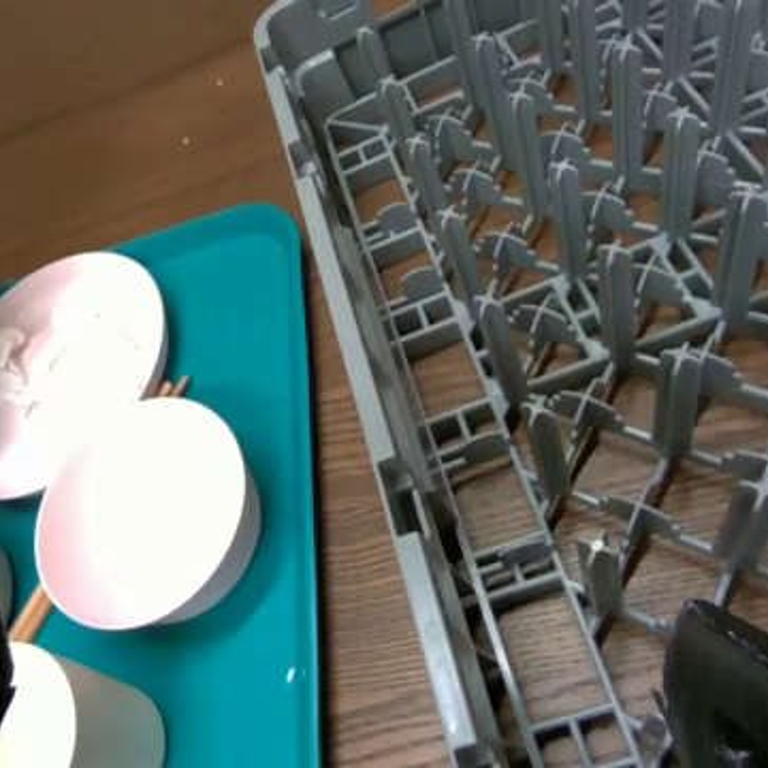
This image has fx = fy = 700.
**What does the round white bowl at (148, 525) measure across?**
approximately 4.6 inches

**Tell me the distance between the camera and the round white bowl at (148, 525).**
approximately 14.9 inches

